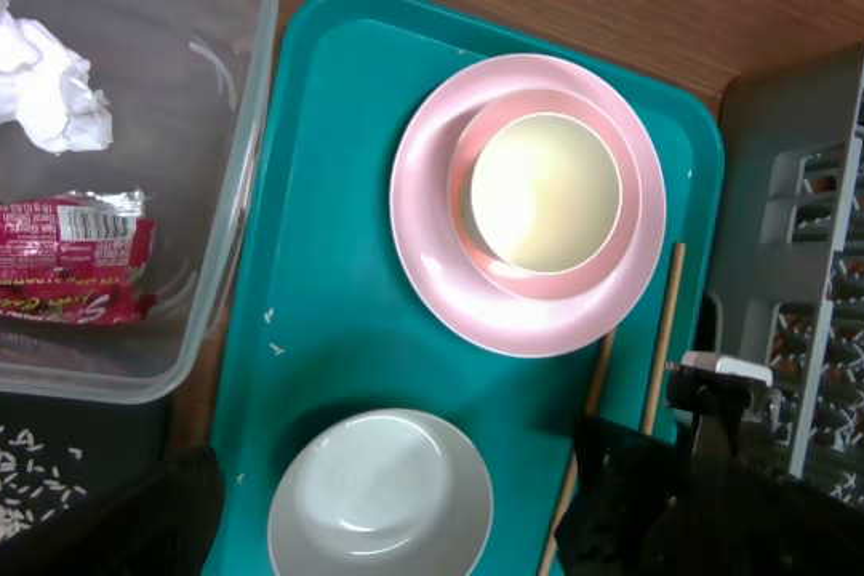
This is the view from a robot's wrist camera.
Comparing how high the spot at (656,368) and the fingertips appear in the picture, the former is higher.
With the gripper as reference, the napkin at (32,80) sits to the left.
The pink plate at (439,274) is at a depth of 32 centimetres.
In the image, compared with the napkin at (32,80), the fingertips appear lower.
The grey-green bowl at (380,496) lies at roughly 32 centimetres from the camera.
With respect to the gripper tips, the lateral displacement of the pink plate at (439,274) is 2 centimetres left.
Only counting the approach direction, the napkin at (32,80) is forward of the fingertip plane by 18 centimetres.
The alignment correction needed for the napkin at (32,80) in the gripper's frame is 20 centimetres left and 6 centimetres up.
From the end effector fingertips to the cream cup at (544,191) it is 19 centimetres.
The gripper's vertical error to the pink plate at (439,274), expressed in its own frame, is 6 centimetres down.
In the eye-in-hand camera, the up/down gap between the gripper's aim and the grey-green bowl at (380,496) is 18 centimetres down.
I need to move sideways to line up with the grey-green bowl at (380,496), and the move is 6 centimetres left.
